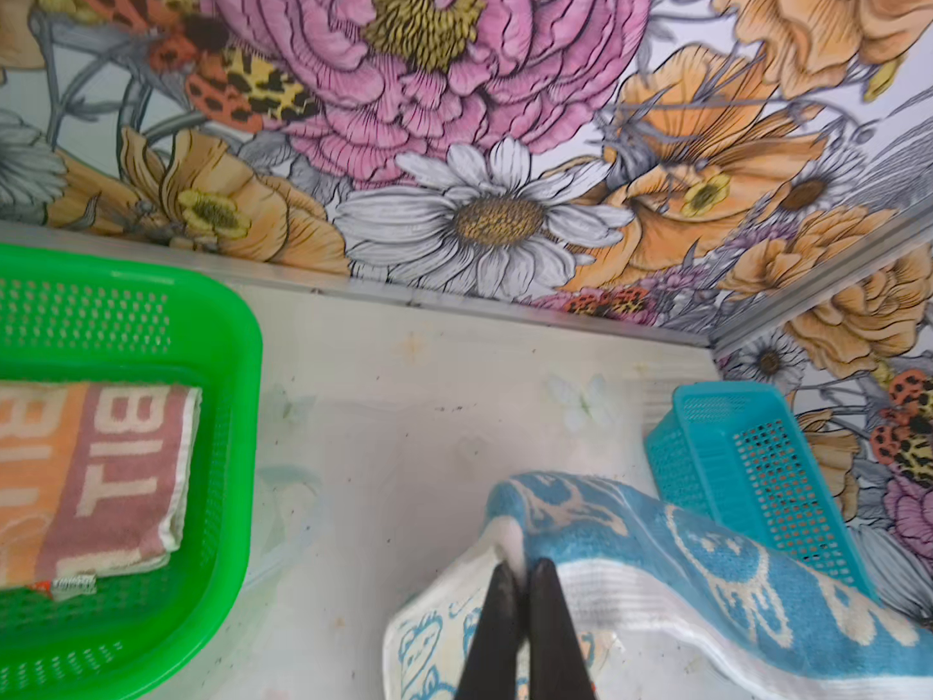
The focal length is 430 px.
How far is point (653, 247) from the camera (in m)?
0.60
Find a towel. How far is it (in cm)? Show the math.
Location: (54, 464)
Edge pixels: (61, 384), (61, 578)
Span in pixels = 578 - 384 = 194 px
Physical span ≈ 12.7 cm
Depth = focal length * physical span / span in pixels = 430 * 12.7 / 194 = 28.1 cm
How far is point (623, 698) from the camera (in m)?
0.46
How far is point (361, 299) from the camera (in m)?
0.53
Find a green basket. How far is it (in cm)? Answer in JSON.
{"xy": [33, 663], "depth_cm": 26.1}
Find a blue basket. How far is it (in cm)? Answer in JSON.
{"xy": [730, 456], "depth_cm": 71.3}
